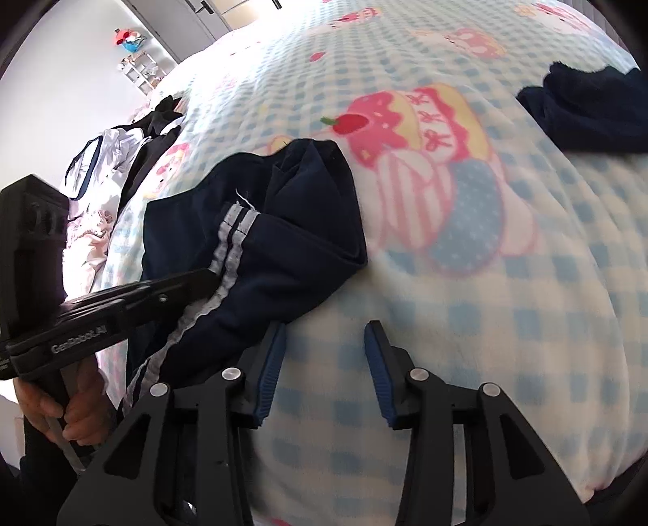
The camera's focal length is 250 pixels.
closest between the point at (331, 71) and the point at (288, 252):
The point at (288, 252)
nearer to lens (the point at (320, 232) / the point at (211, 382)):
The point at (211, 382)
viewer distance to the point at (281, 333):
11.3 cm
3D dist the point at (331, 71) to the point at (288, 252):
28.4 cm
depth at the point at (519, 180):
11.0 cm
